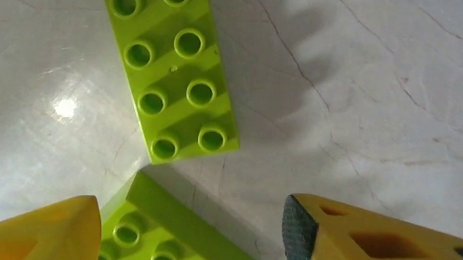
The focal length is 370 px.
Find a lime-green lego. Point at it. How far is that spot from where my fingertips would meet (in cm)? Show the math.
Where the fingertips would meet: pixel (192, 215), depth ≈ 9.3 cm
Lime-green lego: pixel (158, 6), depth ≈ 11.1 cm
Forward = object depth − fingertip depth = 11.1 − 9.3 = 1.8 cm
Right of the fingertips ≈ -1.0 cm
Down from the fingertips ≈ -5.7 cm
Straight-line distance = √(forward² + right² + down²) = √(1.8² + (-1.0)² + (-5.7)²) = 6.1 cm
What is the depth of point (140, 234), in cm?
12.1
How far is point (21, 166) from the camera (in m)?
0.145
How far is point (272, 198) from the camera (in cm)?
13.7
